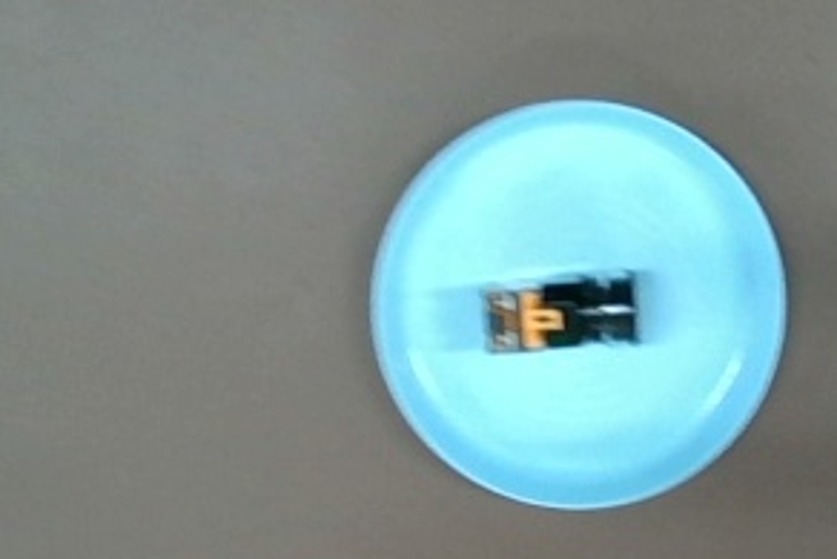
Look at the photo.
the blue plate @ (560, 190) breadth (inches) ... 7.4
